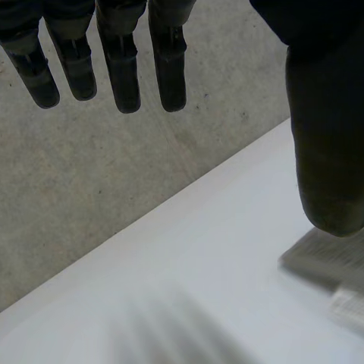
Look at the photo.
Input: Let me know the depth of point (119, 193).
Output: approx. 670 mm
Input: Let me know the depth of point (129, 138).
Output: approx. 674 mm
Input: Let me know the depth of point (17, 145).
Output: approx. 584 mm
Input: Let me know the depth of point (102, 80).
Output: approx. 645 mm
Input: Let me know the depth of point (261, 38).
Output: approx. 805 mm
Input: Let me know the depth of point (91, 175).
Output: approx. 644 mm
